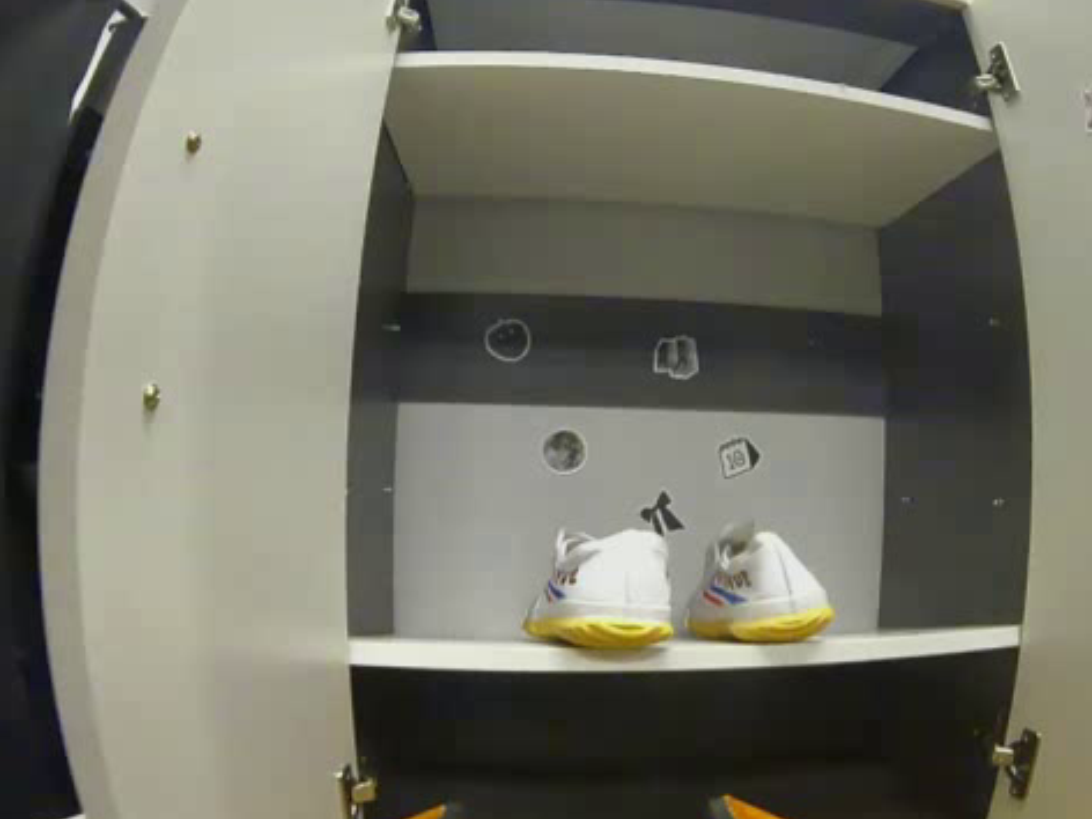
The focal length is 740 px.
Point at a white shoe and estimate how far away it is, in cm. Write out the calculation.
Location: (607, 598)
Endpoints: (541, 591), (668, 587)
Apparent size = √((668 - 541)² + (591 - 587)²) = 127 px
Real size ≈ 7.3 cm
Depth = focal length · real size / apparent size = 740 · 7.3 / 127 = 42.5 cm
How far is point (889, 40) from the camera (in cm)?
53.4
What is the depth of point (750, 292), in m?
0.74
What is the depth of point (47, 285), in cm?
72.8
